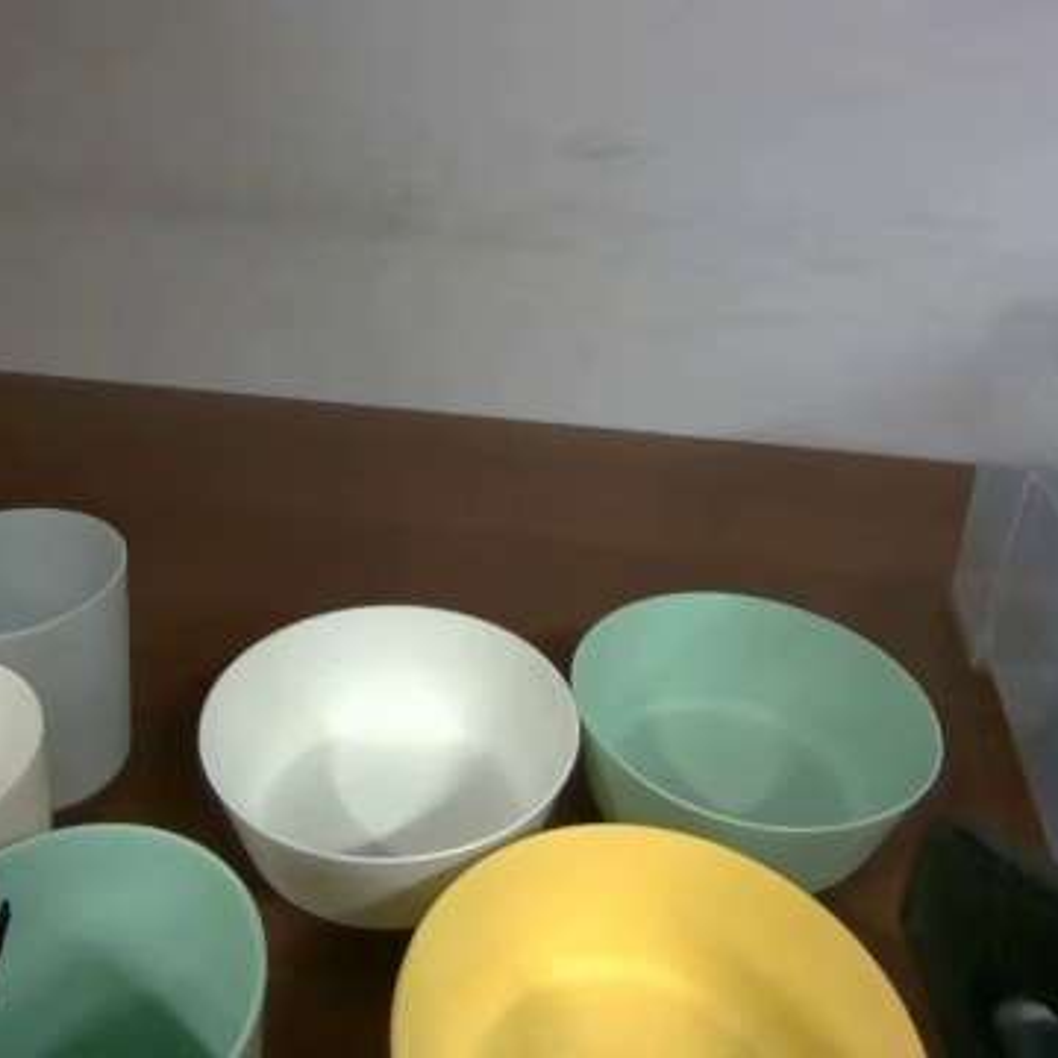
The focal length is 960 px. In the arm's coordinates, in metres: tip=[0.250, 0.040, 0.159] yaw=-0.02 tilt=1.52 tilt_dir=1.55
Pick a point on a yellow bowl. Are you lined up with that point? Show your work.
Yellow bowl: at (650, 956)
Where the gripper would land if it went straight down: below the picture
Error right in the picture ~ 0.059 m
Error up in the picture ~ 0.107 m
Picture right, in the arm's axes = (cos(yaw), sin(yaw)) = (cos(-0.02), sin(-0.02)) = (1.000, -0.020)
Picture up, in the arm's axes = (-sin(yaw), cos(yaw)) = (0.020, 1.000)
Move = error right * picture right + error up * picture up = 0.059 * (1.000, -0.020) + 0.107 * (0.020, 1.000) = (0.061, 0.106) m
New position = tip + move = (0.250, 0.040) + (0.061, 0.106) = (0.311, 0.146) m
Length of the move = sqrt(0.061**2 + 0.106**2) = 0.122 m
Lined up (within 0.02 m)? 0.122 >= 0.02, so no
